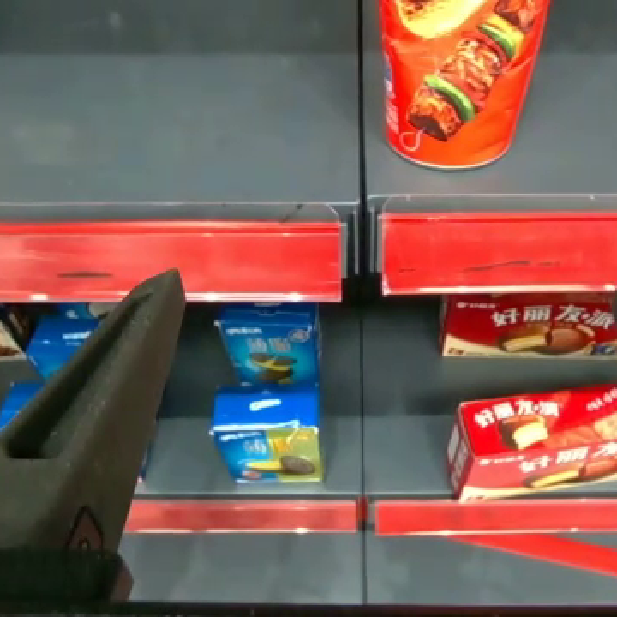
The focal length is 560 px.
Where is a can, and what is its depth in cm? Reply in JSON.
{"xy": [458, 43], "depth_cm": 25.8}
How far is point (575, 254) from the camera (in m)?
0.298
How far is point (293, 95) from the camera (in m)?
0.346
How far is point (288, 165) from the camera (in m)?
0.306
